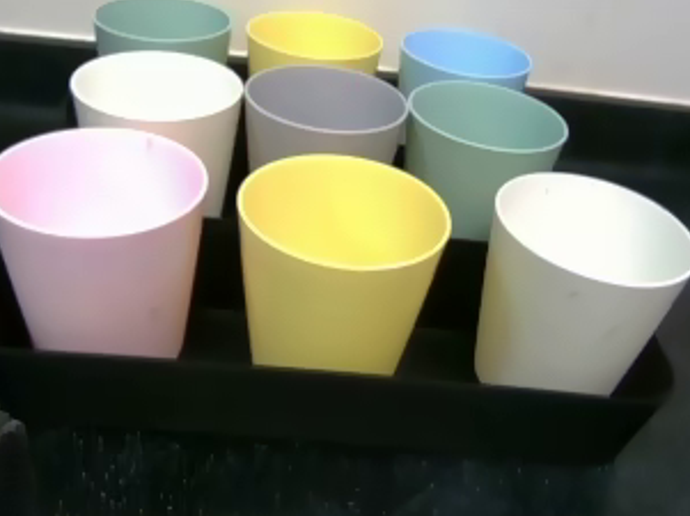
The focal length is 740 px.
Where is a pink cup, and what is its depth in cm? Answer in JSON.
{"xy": [97, 244], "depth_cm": 23.4}
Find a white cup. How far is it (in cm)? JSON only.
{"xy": [587, 278], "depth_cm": 25.5}
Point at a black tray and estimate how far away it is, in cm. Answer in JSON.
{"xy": [317, 407], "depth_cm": 27.5}
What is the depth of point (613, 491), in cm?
29.0
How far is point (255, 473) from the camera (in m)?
0.28
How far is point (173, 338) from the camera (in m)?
0.29
